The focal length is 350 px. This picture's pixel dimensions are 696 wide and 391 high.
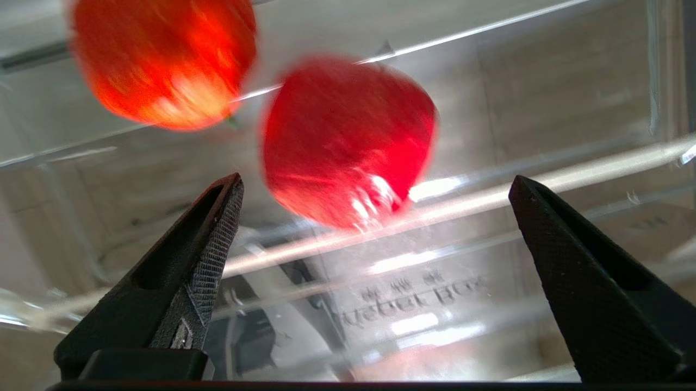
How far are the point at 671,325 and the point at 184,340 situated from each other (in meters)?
0.10

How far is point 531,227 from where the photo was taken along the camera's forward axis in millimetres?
107

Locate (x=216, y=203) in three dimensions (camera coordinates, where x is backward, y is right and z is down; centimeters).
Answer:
(-10.1, -3.8, 0.2)

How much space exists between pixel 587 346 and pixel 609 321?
0.01 meters

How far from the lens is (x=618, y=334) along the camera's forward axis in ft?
0.23

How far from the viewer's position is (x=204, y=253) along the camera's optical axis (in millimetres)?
85

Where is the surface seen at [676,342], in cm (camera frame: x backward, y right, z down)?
(-6.2, 5.8, 2.6)

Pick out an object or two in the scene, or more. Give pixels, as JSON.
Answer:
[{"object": "red food", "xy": [348, 136]}]

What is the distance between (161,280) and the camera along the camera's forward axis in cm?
7.7

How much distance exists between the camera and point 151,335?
6.2 centimetres

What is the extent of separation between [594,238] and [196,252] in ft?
0.32

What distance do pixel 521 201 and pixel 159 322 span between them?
0.350 ft

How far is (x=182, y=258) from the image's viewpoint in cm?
8.1

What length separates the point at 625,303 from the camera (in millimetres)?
69

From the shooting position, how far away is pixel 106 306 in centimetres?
6.7

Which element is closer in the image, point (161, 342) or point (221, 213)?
point (161, 342)
